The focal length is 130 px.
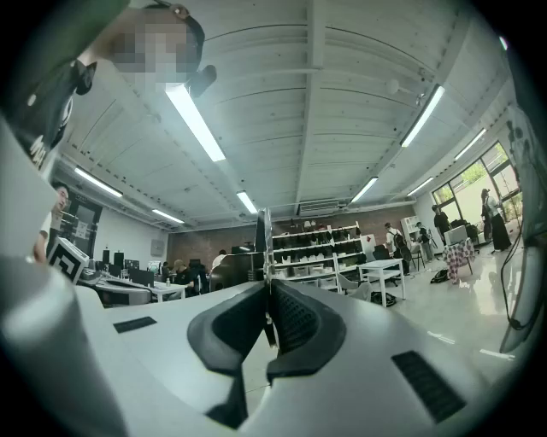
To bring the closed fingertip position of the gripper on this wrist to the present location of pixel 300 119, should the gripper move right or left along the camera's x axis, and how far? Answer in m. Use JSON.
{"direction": "right", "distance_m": 0.385}

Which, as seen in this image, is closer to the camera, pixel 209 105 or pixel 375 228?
pixel 209 105

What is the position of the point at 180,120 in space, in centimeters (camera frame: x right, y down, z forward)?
(-120.6, -127.1, 123.5)

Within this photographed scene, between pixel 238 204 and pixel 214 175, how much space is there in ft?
4.852

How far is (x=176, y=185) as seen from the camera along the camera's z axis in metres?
2.527

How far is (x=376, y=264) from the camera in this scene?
2.102 meters

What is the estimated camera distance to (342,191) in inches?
142.69

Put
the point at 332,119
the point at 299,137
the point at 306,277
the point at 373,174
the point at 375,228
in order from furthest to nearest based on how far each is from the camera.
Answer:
1. the point at 375,228
2. the point at 306,277
3. the point at 373,174
4. the point at 299,137
5. the point at 332,119

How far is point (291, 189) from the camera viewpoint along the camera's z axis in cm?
331.0

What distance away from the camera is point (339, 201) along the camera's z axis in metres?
4.132

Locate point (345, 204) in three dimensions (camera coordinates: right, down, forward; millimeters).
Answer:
(2514, -451, 4086)

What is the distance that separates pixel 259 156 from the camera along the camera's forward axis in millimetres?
2131

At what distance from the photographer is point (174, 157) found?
5.870ft

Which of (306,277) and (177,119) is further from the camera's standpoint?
(306,277)

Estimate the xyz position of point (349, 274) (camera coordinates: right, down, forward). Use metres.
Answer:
(2.386, 1.765, 3.449)

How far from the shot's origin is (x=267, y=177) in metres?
2.756

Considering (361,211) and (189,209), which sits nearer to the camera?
(189,209)

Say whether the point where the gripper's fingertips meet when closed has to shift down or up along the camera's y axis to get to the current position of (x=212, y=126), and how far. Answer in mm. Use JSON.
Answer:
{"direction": "up", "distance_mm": 1299}

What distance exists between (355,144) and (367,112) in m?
0.666

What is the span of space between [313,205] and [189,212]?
4119 millimetres

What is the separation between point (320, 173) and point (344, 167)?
1.762 feet

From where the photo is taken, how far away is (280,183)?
303.3cm

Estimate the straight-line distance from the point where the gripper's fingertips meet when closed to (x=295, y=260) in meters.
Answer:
3.736

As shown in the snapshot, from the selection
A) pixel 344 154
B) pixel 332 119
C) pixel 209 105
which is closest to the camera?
pixel 209 105

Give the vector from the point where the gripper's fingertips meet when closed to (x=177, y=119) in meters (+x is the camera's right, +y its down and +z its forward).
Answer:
(-1.233, -1.336, 1.092)

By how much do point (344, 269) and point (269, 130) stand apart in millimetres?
3939

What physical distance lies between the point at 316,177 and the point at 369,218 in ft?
10.116
